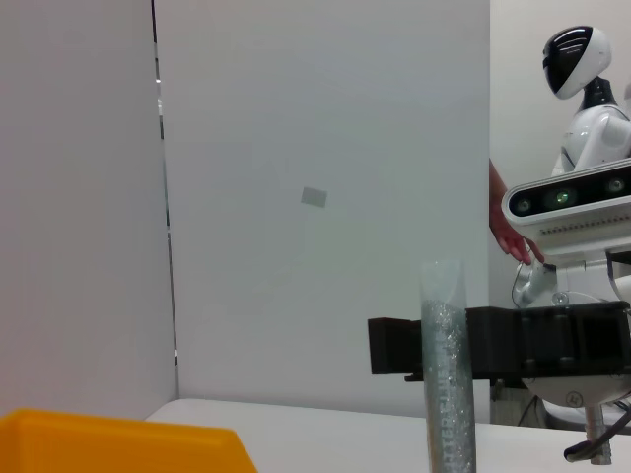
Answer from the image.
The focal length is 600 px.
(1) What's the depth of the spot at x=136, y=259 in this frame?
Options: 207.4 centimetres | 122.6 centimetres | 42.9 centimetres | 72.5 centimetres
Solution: 72.5 centimetres
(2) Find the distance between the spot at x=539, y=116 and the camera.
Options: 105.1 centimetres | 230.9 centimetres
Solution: 230.9 centimetres
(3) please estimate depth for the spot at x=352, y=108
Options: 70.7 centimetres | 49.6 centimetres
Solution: 70.7 centimetres
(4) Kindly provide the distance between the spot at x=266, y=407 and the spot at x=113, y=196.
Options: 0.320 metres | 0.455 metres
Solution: 0.320 metres
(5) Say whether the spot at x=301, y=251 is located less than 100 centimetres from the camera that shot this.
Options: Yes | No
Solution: Yes
